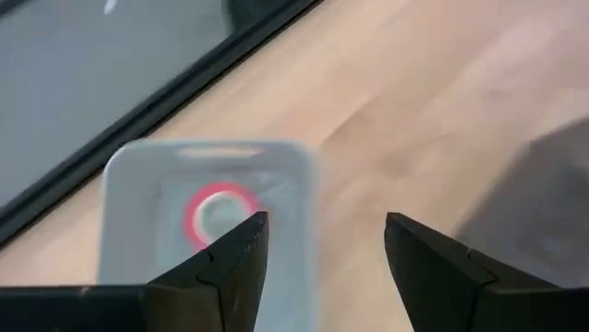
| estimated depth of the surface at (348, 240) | 27 cm |
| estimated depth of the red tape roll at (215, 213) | 25 cm |
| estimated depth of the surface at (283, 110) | 29 cm |
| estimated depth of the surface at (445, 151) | 30 cm |
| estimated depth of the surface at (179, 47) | 29 cm |
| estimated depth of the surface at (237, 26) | 30 cm |
